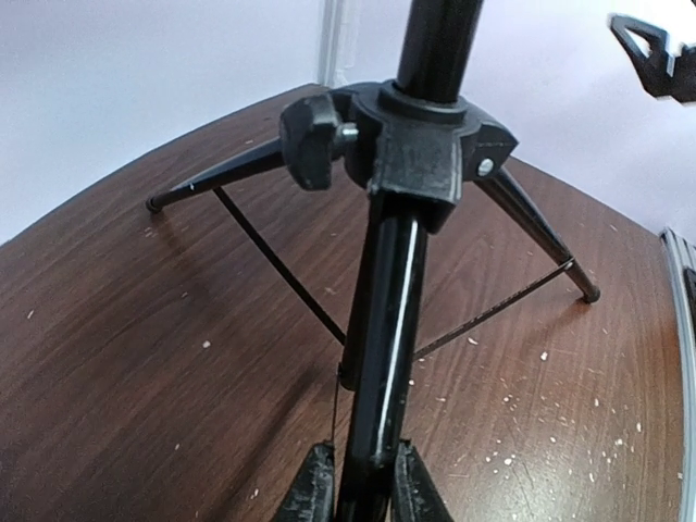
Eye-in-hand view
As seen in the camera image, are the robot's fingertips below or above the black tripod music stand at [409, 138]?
below
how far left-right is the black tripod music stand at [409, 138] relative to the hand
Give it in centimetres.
1.2 right
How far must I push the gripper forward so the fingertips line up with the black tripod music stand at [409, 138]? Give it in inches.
1.6
